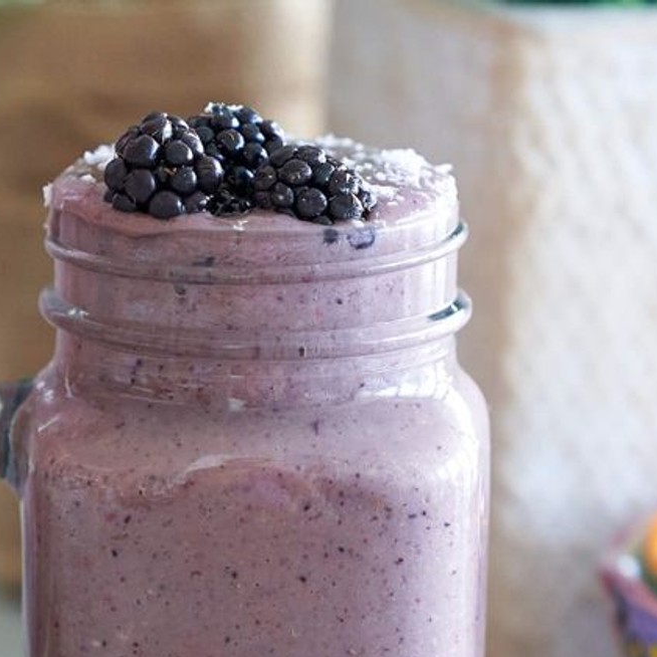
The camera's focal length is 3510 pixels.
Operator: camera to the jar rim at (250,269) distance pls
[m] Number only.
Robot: 0.554
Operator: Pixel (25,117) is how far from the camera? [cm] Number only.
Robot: 76.1
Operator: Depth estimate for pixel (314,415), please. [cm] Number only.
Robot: 56.5
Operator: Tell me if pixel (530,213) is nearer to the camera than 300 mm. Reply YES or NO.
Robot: NO
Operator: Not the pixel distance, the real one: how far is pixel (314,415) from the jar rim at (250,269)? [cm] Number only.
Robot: 2.7
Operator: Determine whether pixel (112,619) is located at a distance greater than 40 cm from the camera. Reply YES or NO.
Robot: YES
